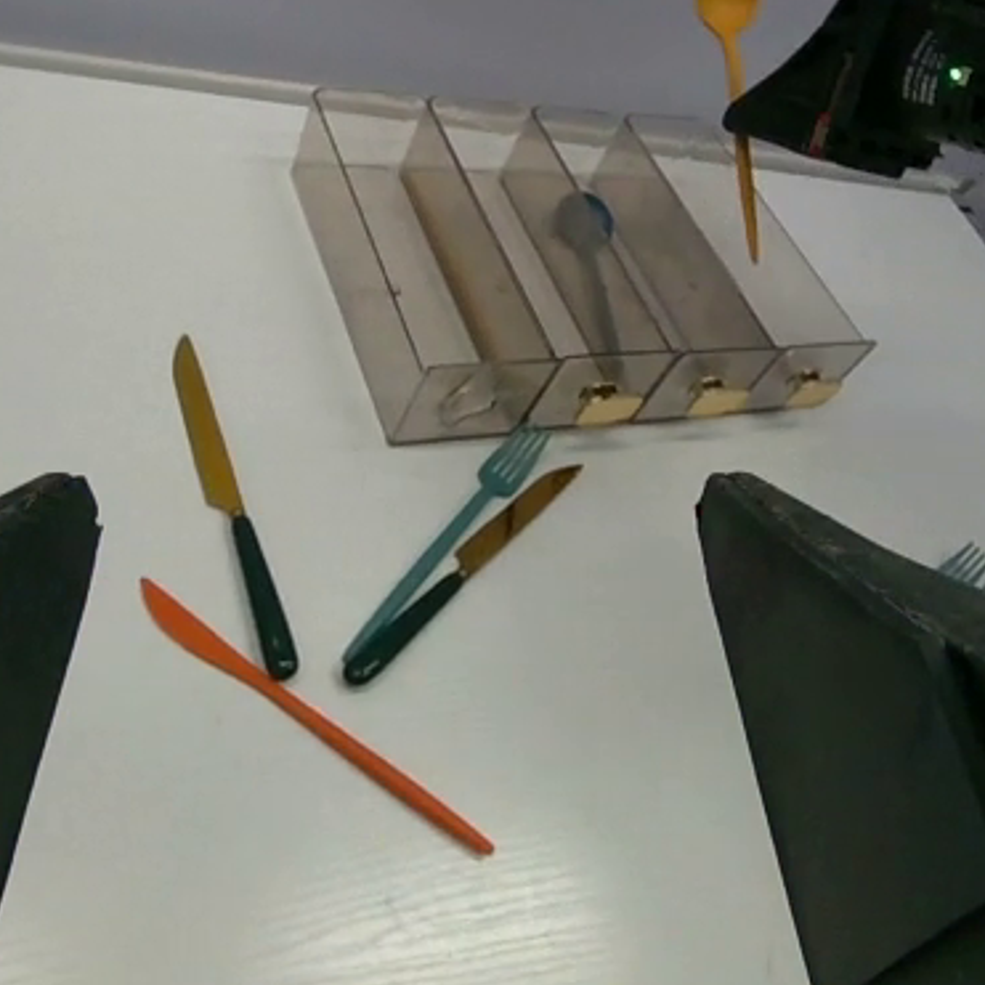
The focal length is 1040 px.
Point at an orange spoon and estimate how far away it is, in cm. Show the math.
Pixel: (176, 619)
Opposite edges: (140, 594), (481, 853)
Apparent span = √((481 − 140)² + (853 − 594)²) = 428 px
Physical span ≈ 17.8 cm
Distance from the camera = focal length × physical span ÷ apparent span = 1040 × 17.8 ÷ 428 = 43.3 cm
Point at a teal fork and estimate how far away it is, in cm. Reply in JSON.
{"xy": [513, 460], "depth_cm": 56.4}
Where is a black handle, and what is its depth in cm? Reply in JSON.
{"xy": [277, 643], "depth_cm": 44.2}
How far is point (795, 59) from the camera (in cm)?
50.2
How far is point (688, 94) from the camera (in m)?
0.836
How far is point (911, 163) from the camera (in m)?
0.493
